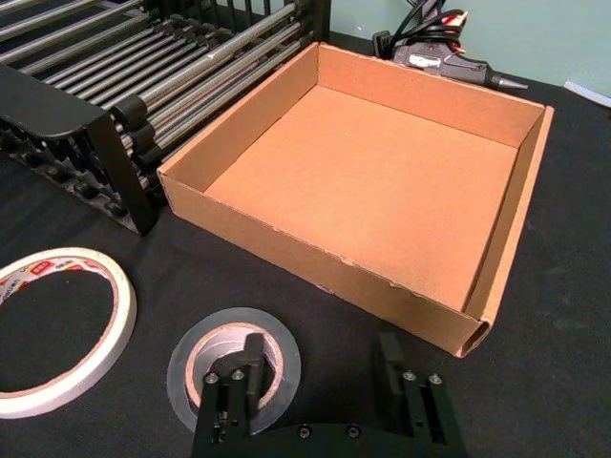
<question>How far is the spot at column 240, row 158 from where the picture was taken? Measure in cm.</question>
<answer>About 29.2cm.</answer>
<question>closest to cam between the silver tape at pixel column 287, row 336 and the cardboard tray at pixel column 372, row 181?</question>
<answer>The closer one is the silver tape.</answer>
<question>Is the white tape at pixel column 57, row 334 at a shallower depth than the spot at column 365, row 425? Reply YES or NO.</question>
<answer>NO.</answer>
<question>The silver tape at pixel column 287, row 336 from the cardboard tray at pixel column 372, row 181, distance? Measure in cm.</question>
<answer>Best guess: 13.8cm.</answer>
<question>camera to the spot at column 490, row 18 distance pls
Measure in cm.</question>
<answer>Somewhere near 35.2cm.</answer>
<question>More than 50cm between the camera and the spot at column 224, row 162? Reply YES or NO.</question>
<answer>NO.</answer>
